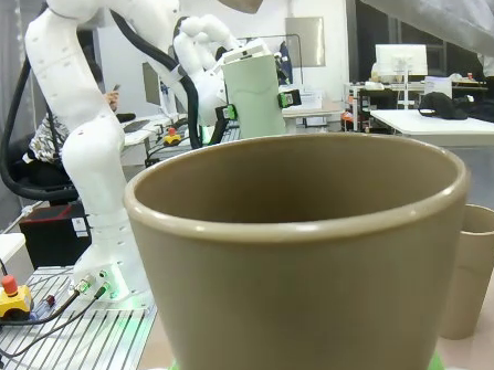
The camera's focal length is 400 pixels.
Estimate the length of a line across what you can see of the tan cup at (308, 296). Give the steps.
True span: about 6.3 cm
Endpoints: (156, 302), (447, 291)
Span in the image = sqrt((447 - 156)^2 + (302 - 291)^2) = 291 px
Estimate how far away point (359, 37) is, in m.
5.276
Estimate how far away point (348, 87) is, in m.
5.295
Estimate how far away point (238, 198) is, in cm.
12.4
